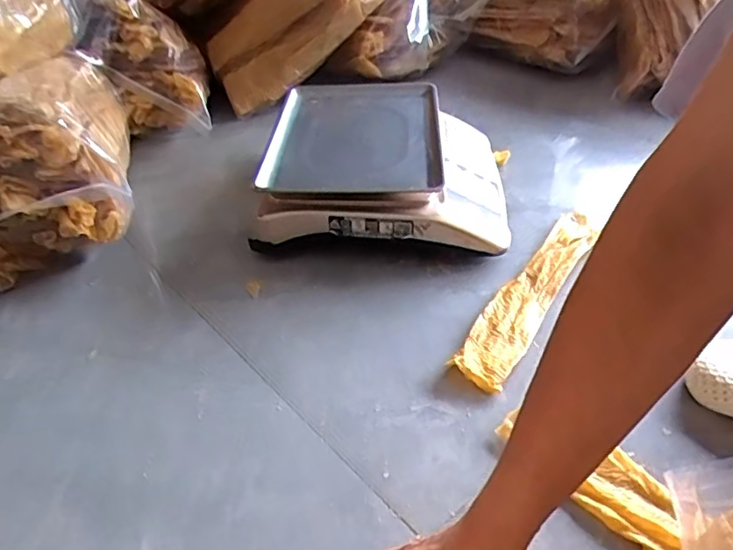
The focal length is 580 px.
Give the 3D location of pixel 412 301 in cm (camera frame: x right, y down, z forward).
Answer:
(5.7, 3.3, 71.8)

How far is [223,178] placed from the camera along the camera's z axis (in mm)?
1016

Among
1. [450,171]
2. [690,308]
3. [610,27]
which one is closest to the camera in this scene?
[690,308]

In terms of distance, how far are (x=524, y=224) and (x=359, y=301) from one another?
10.76 inches

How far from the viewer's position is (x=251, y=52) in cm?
105.5

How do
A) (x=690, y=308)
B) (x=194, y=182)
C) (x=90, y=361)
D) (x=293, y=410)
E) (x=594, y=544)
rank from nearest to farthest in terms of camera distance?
(x=690, y=308), (x=594, y=544), (x=293, y=410), (x=90, y=361), (x=194, y=182)

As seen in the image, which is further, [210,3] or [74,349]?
[210,3]

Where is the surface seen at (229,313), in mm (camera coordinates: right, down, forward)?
(-168, 47, 706)

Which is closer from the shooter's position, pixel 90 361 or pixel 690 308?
pixel 690 308

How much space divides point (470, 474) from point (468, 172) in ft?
1.482

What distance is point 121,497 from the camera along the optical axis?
0.522 m

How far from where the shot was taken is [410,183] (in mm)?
738

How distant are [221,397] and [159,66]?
70.8 cm

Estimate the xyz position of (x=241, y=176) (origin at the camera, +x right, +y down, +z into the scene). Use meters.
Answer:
(-0.222, -0.175, 1.024)

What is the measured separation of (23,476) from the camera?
1.771 feet

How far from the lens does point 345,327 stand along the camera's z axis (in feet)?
2.251

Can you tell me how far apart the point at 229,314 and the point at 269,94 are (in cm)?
58.8

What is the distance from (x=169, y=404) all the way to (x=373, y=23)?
2.827 ft

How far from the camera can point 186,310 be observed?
72.3cm

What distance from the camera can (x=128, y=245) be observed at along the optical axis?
812 mm

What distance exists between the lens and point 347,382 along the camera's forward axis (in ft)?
2.023

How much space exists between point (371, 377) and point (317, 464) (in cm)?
11.9

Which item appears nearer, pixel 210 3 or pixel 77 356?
pixel 77 356
